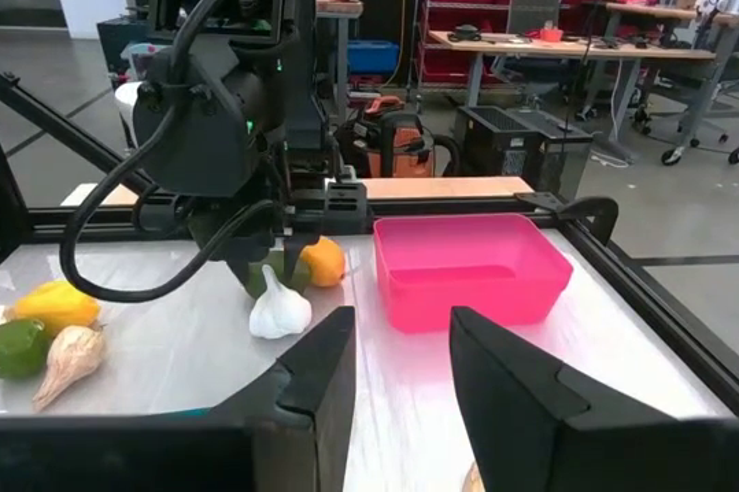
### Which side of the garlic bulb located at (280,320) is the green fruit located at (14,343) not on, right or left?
right

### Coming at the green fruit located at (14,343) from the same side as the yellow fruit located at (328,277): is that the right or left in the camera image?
right

